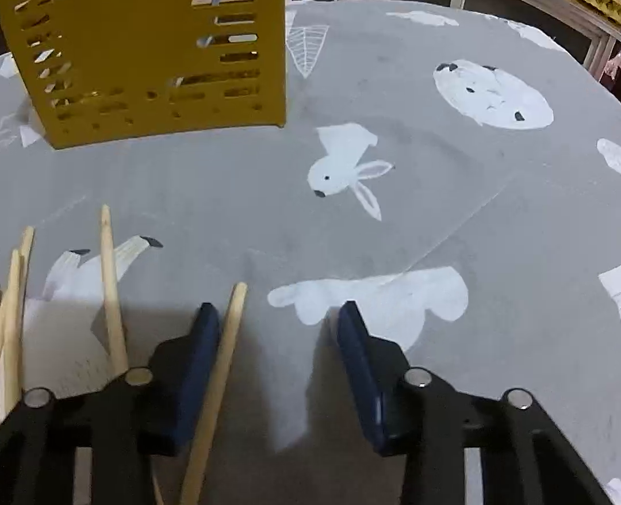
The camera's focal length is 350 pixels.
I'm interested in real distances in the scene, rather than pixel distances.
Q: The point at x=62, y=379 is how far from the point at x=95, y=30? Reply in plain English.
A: Straight-line distance, the point at x=95, y=30 to the point at x=62, y=379: 15.9 cm.
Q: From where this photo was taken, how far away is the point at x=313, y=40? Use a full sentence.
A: The point at x=313, y=40 has a depth from the camera of 24.5 cm.
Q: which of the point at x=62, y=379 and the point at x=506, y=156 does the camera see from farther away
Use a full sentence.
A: Comparing the point at x=506, y=156 and the point at x=62, y=379, the more distant object is the point at x=506, y=156.
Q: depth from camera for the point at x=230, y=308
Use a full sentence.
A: The picture puts the point at x=230, y=308 at a depth of 12.8 cm.
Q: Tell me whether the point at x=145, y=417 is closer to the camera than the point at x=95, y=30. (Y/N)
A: Y
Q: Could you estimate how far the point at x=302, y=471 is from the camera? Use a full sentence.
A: The range from the camera to the point at x=302, y=471 is 10.0 cm.
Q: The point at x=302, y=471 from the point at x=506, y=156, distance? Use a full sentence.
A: Going straight from the point at x=302, y=471 to the point at x=506, y=156 covers 19.6 cm.
